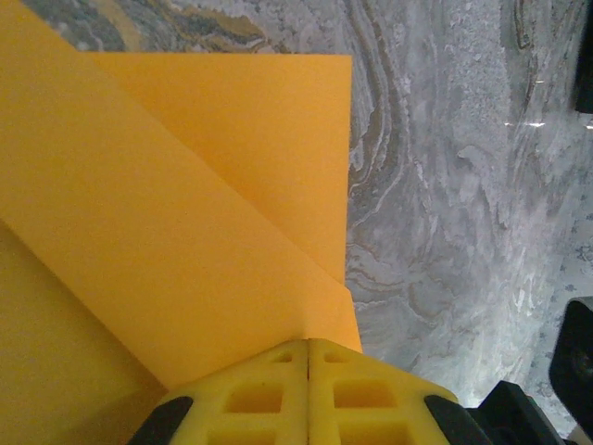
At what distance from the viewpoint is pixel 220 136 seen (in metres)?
0.068

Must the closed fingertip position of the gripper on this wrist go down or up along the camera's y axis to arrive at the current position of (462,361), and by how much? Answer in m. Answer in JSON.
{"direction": "down", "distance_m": 0.059}

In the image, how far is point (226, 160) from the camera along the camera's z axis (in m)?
0.070

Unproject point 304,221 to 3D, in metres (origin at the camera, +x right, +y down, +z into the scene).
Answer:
(0.001, 0.000, 0.088)

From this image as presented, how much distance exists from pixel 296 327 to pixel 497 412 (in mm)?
117

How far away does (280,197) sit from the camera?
0.081 m

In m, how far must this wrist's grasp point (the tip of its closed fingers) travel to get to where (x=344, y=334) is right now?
0.017

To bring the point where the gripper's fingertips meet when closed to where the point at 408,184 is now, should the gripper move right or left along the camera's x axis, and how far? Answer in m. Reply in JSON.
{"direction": "right", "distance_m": 0.037}

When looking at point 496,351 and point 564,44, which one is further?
point 496,351

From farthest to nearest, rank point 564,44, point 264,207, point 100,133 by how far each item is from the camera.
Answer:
point 564,44 → point 264,207 → point 100,133

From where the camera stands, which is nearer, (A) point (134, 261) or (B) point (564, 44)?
(A) point (134, 261)

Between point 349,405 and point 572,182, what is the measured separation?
463 mm

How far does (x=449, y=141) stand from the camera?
0.484 feet

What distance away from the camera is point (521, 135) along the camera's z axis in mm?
220

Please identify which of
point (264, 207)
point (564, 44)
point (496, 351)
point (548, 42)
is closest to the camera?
point (264, 207)

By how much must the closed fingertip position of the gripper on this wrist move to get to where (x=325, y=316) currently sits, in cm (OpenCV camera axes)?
(0.5, -1.0, 0.3)

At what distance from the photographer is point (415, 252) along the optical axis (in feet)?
0.488

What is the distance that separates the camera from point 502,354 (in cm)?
34.9

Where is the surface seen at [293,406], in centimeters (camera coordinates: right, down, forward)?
(-0.1, 3.1, 6.0)

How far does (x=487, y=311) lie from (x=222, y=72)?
26.5cm

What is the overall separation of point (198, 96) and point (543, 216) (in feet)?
1.193

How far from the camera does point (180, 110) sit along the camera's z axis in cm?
6.2

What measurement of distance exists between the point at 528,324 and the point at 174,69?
0.487 meters

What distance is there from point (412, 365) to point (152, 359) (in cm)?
14.7

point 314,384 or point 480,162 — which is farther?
point 480,162

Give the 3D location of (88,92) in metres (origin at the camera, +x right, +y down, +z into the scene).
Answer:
(-0.030, -0.018, 0.050)

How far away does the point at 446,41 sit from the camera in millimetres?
126
